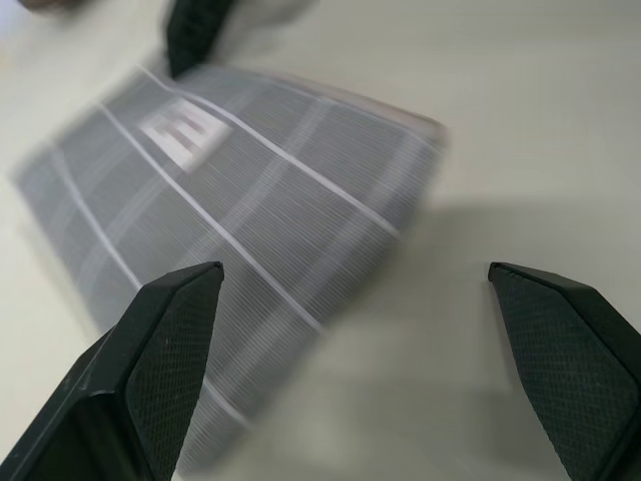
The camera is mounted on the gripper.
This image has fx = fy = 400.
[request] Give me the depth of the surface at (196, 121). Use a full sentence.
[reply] Looking through the camera, the surface at (196, 121) is about 16.7 cm away.
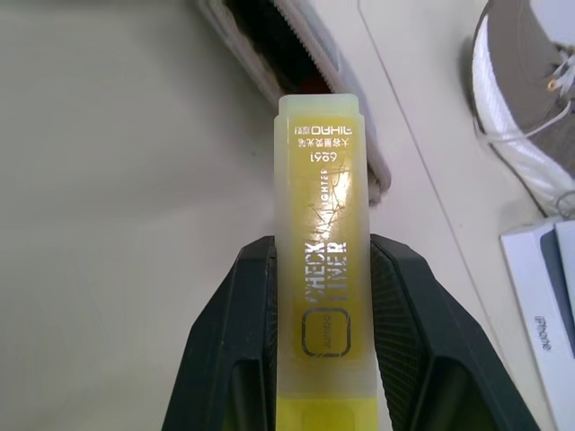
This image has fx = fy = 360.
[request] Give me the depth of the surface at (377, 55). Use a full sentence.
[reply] Looking through the camera, the surface at (377, 55) is about 26.7 cm away.
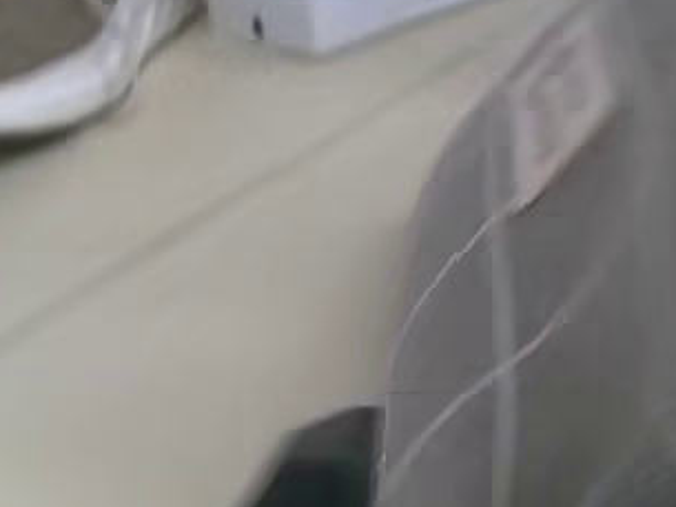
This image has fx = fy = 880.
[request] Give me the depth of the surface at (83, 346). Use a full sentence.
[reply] Looking through the camera, the surface at (83, 346) is about 24.0 cm away.
